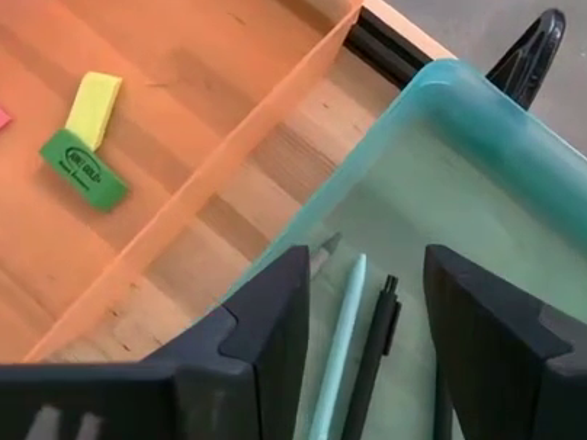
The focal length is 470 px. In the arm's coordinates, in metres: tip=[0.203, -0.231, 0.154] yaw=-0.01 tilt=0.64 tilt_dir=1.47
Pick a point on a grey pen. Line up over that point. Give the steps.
Grey pen: at (324, 250)
Spot straight below the gripper: (329, 296)
Offset right in the image ≈ -0.002 m
Offset up in the image ≈ 0.026 m
Image right, in the arm's axes = (cos(yaw), sin(yaw)) = (cos(-0.01), sin(-0.01)) = (1.000, -0.010)
Image up, in the arm's axes = (-sin(yaw), cos(yaw)) = (0.010, 1.000)
Move = offset right × image right + offset up × image up = -0.002 × (1.000, -0.010) + 0.026 × (0.010, 1.000) = (-0.002, 0.026) m
Target = tip + move = (0.203, -0.231) + (-0.002, 0.026) = (0.201, -0.205) m
Distance to move = √((-0.002)² + 0.026²) = 0.026 m
Lined up already (within 0.02 m)? 0.026 ≥ 0.02, so no
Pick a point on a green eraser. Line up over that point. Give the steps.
Green eraser: at (66, 153)
Spot straight below the gripper: (329, 296)
Offset right in the image ≈ -0.147 m
Offset up in the image ≈ 0.076 m
Image right, in the arm's axes = (cos(yaw), sin(yaw)) = (cos(-0.01), sin(-0.01)) = (1.000, -0.010)
Image up, in the arm's axes = (-sin(yaw), cos(yaw)) = (0.010, 1.000)
Move = offset right × image right + offset up × image up = -0.147 × (1.000, -0.010) + 0.076 × (0.010, 1.000) = (-0.146, 0.077) m
Target = tip + move = (0.203, -0.231) + (-0.146, 0.077) = (0.057, -0.154) m
Distance to move = √((-0.146)² + 0.077²) = 0.165 m
Lined up already (within 0.02 m)? 0.165 ≥ 0.02, so no
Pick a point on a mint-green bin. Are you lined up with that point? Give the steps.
Mint-green bin: at (459, 177)
Spot straight below the gripper: (329, 296)
Offset right in the image ≈ 0.081 m
Offset up in the image ≈ 0.072 m
Image right, in the arm's axes = (cos(yaw), sin(yaw)) = (cos(-0.01), sin(-0.01)) = (1.000, -0.010)
Image up, in the arm's axes = (-sin(yaw), cos(yaw)) = (0.010, 1.000)
Move = offset right × image right + offset up × image up = 0.081 × (1.000, -0.010) + 0.072 × (0.010, 1.000) = (0.082, 0.071) m
Target = tip + move = (0.203, -0.231) + (0.082, 0.071) = (0.285, -0.160) m
Distance to move = √(0.082² + 0.071²) = 0.108 m
Lined up (within 0.02 m)? 0.108 ≥ 0.02, so no
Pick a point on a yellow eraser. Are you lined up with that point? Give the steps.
Yellow eraser: at (92, 109)
Spot straight below the gripper: (329, 296)
Offset right in the image ≈ -0.139 m
Offset up in the image ≈ 0.105 m
Image right, in the arm's axes = (cos(yaw), sin(yaw)) = (cos(-0.01), sin(-0.01)) = (1.000, -0.010)
Image up, in the arm's axes = (-sin(yaw), cos(yaw)) = (0.010, 1.000)
Move = offset right × image right + offset up × image up = -0.139 × (1.000, -0.010) + 0.105 × (0.010, 1.000) = (-0.138, 0.106) m
Target = tip + move = (0.203, -0.231) + (-0.138, 0.106) = (0.065, -0.125) m
Distance to move = √((-0.138)² + 0.106²) = 0.174 m
Lined up (within 0.02 m)? 0.174 ≥ 0.02, so no
